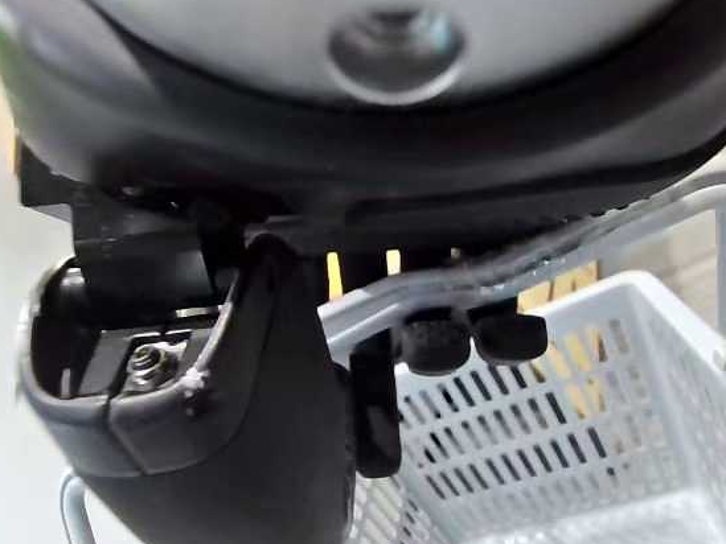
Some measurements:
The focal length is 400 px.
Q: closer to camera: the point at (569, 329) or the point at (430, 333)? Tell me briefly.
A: The point at (430, 333) is closer to the camera.
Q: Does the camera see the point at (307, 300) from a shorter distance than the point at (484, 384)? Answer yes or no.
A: Yes
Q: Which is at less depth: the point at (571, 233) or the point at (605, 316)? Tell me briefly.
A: It looks like the point at (571, 233) is nearer.
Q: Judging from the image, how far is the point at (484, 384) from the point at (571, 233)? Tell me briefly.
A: Roughly 10.1 inches in a straight line.
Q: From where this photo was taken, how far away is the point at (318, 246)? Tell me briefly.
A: 3.1 inches or so.
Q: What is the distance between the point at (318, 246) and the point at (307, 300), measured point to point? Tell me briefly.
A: My estimate is 0.5 inches.
